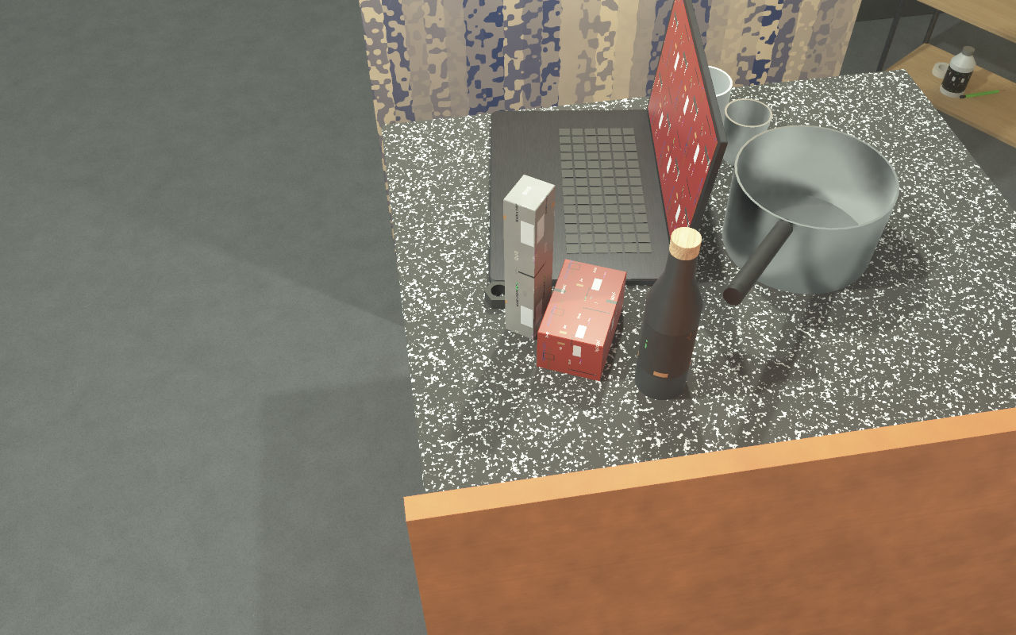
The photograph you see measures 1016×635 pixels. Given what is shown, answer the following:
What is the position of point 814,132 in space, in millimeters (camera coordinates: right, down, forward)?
(405, -244, 1225)

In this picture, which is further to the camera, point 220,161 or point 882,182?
point 220,161

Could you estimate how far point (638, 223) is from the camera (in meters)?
1.25

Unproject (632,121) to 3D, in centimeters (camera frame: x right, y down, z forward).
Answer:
(18.7, -29.6, 139.9)

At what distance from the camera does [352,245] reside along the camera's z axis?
88.88 inches

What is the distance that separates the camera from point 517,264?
3.444 feet

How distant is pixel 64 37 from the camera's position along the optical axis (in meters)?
2.88

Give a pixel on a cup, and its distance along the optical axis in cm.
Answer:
(744, 117), 133.9 cm

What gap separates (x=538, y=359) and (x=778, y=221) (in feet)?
1.09

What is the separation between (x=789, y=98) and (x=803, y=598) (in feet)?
2.77

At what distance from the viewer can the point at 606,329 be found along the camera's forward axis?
106.0 cm

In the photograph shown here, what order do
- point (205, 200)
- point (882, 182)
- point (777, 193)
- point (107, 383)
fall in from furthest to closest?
point (205, 200) > point (107, 383) > point (777, 193) > point (882, 182)

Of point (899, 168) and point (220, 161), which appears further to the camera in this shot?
point (220, 161)

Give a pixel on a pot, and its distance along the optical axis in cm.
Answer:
(807, 194), 129.7 cm

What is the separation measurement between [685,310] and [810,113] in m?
0.62

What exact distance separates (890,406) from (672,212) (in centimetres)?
35.9

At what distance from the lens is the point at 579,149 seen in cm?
135.4

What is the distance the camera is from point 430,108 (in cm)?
165.5

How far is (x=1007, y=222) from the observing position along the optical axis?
4.141 feet
